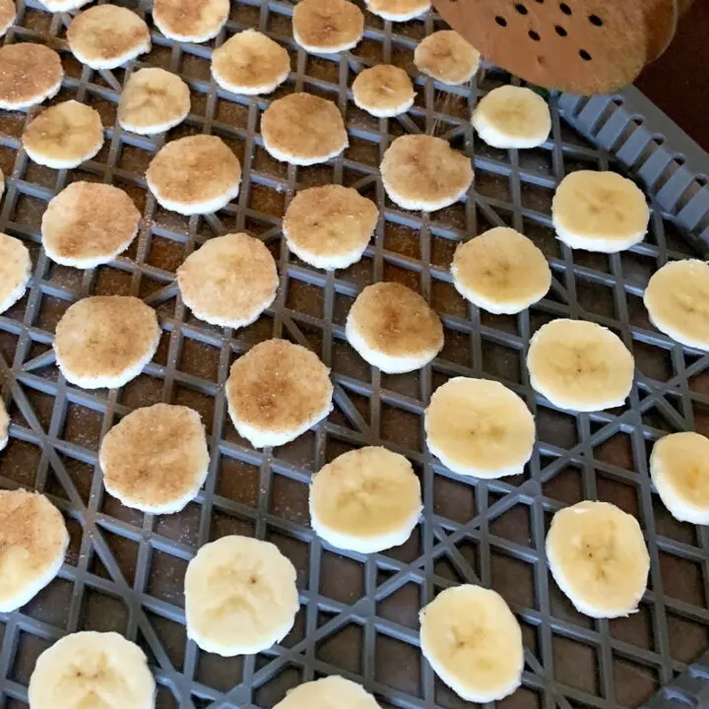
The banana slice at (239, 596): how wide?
About 2.9 centimeters.

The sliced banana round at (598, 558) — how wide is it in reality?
Best guess: 3.2 centimeters.

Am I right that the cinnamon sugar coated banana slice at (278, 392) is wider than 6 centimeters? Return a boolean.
False

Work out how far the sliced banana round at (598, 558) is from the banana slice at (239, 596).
Straight line: 9.4 centimeters.

